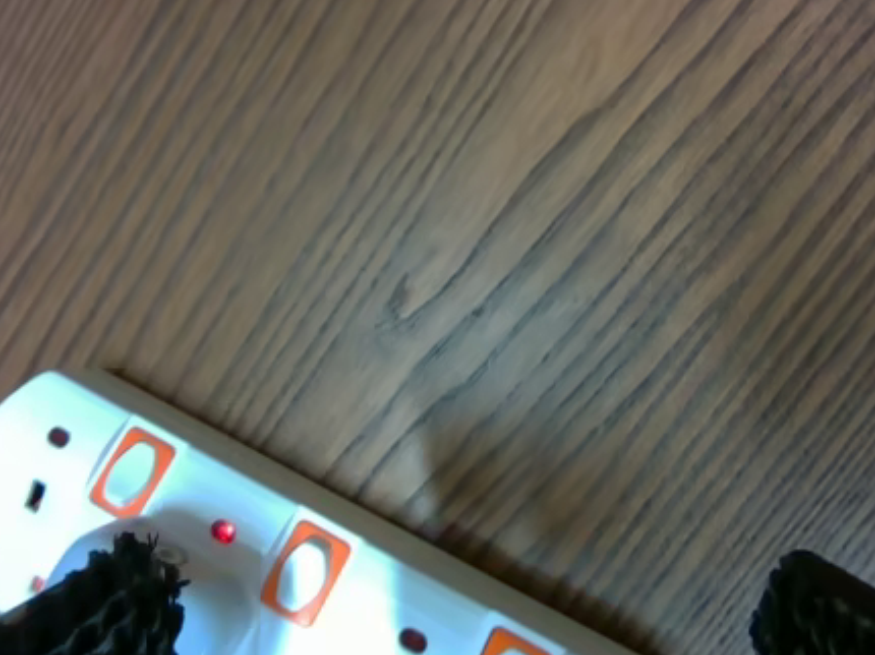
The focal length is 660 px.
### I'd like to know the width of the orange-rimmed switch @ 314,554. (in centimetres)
1.6

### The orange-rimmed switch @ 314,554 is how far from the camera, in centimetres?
16.0

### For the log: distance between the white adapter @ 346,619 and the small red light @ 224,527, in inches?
1.5

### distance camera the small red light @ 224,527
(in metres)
0.164

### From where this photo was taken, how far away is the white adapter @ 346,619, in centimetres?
15.6

